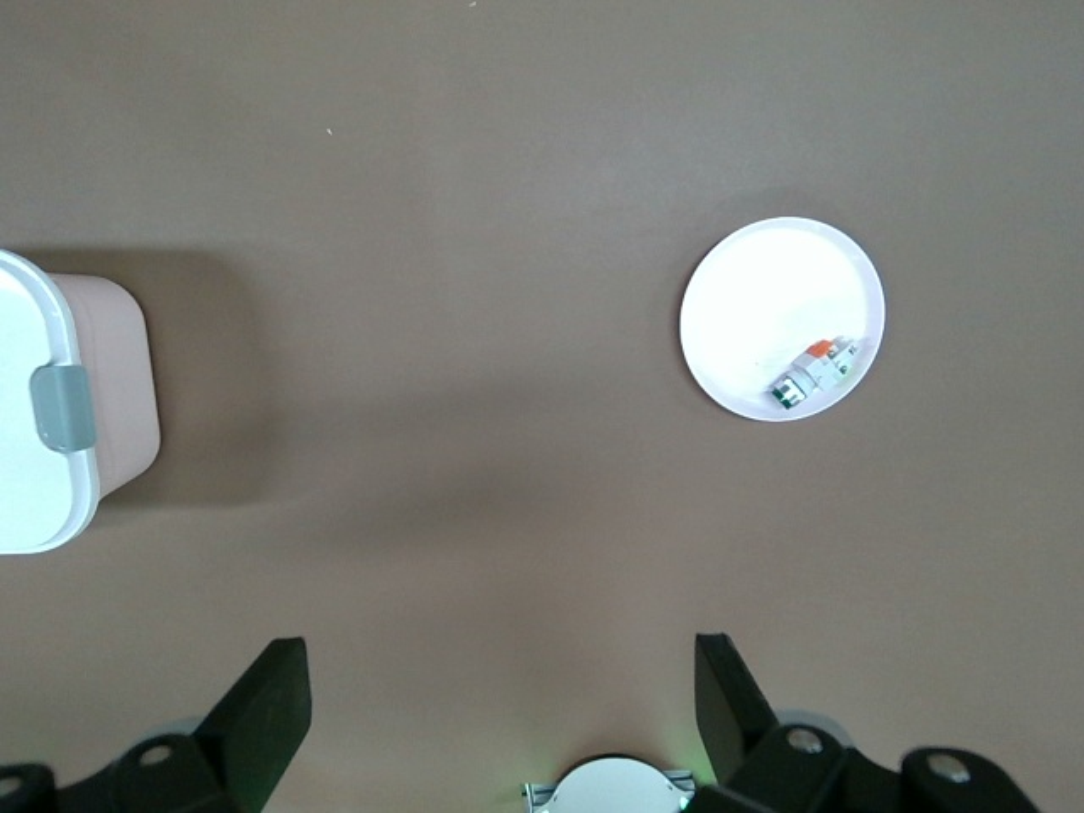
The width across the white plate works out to 18.5 centimetres.
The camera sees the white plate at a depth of 60.0 centimetres.
